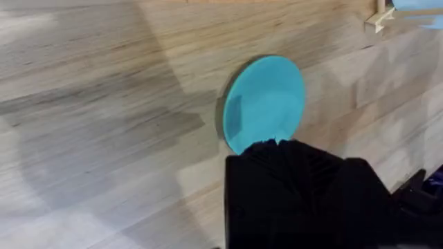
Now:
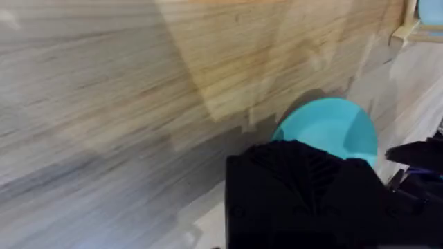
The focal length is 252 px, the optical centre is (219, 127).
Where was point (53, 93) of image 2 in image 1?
[55, 41]
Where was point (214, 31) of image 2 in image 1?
[169, 8]
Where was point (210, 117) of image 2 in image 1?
[172, 74]
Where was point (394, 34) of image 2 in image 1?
[368, 20]
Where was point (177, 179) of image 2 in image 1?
[147, 119]
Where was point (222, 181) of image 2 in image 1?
[189, 130]
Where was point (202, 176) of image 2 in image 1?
[169, 122]
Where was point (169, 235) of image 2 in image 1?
[144, 165]
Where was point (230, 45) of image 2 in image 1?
[183, 20]
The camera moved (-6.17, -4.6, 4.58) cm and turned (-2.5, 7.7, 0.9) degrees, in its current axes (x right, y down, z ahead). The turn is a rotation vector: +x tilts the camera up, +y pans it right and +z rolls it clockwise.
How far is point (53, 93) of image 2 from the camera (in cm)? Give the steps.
In image 1: (55, 41)
Lens distortion: small
With the camera's turn undone = (55, 41) rotated by (2.5, -7.7, -0.9) degrees = (-3, 22)
Disparity in y = 22 - 93 = -71 px
Pixels from centre = 22 - 127 = -105 px
Depth = (focal length * move down - pixels from centre * move ahead) / disparity = (252 * (-4.6) - (-105) * 4.58) / (-71) = (-1159.2 - (-480.9)) / (-71) = -678.3 / (-71) = 9.6 cm
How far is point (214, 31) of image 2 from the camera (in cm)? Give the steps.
In image 1: (169, 8)
Lens distortion: small
With the camera's turn undone = (169, 8) rotated by (2.5, -7.7, -0.9) degrees = (129, -9)
Disparity in x = 129 - 214 = -85 px
Pixels from centre = 129 - 219 = -90 px
Depth = (focal length * move right - pixels from centre * move ahead) / disparity = (252 * (-6.17) - (-90) * 4.58) / (-85) = (-1554.84 - (-412.2)) / (-85) = -1142.64 / (-85) = 13.4 cm
